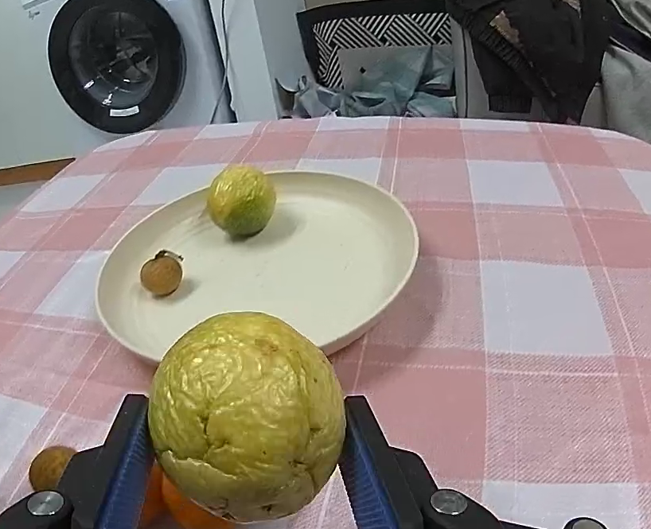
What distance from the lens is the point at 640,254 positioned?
10.26 inches

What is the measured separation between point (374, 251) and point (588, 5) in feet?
2.65

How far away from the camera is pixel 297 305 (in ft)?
0.86

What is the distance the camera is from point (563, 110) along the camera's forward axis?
31.68 inches

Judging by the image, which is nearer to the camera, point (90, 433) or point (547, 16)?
point (90, 433)

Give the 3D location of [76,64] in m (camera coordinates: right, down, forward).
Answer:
(-0.716, -0.615, 1.226)

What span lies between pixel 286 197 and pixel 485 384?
0.651 ft

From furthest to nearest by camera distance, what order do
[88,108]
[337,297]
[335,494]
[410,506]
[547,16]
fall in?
[88,108] → [547,16] → [337,297] → [335,494] → [410,506]

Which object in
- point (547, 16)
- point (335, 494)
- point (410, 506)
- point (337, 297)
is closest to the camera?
point (410, 506)

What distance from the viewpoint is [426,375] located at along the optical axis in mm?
214

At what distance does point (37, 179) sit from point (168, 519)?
6.282 ft

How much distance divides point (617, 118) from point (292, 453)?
3.165 feet

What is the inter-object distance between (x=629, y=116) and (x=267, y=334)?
956 millimetres

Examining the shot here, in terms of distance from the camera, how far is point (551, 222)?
29.6cm

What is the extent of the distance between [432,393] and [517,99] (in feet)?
2.65

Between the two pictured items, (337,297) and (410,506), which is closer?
(410,506)

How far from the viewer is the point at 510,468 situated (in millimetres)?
169

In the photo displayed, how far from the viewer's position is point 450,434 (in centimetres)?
18.6

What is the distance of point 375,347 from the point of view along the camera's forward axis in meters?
0.23

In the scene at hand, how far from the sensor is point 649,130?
76.6 centimetres

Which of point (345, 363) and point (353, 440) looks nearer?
point (353, 440)

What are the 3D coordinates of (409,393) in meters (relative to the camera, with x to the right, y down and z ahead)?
(0.038, 0.055, 0.206)

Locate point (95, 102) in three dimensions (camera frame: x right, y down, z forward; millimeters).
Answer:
(-662, -493, 1269)
